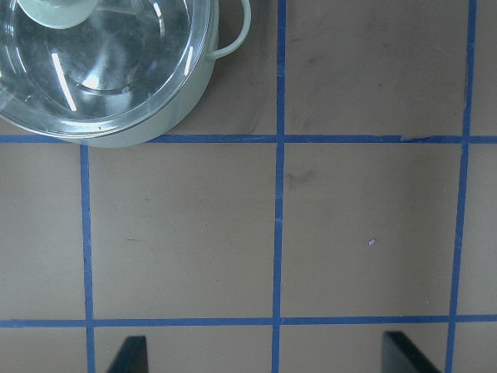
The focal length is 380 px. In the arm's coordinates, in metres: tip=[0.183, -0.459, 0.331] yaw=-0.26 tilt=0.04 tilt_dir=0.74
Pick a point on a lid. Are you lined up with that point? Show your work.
Lid: at (17, 66)
Spot straight below the gripper: (238, 229)
Gap right in the image ≈ -0.215 m
Gap up in the image ≈ 0.180 m
Image right, in the arm's axes = (cos(yaw), sin(yaw)) = (cos(-0.26), sin(-0.26)) = (0.966, -0.257)
Image up, in the arm's axes = (-sin(yaw), cos(yaw)) = (0.257, 0.966)
Move = gap right × image right + gap up × image up = -0.215 × (0.966, -0.257) + 0.180 × (0.257, 0.966) = (-0.161, 0.229) m
Goal = tip + move = (0.183, -0.459) + (-0.161, 0.229) = (0.022, -0.230) m
Length of the move = √((-0.161)² + 0.229²) = 0.280 m
Lined up (within 0.02 m)? 0.280 ≥ 0.02, so no
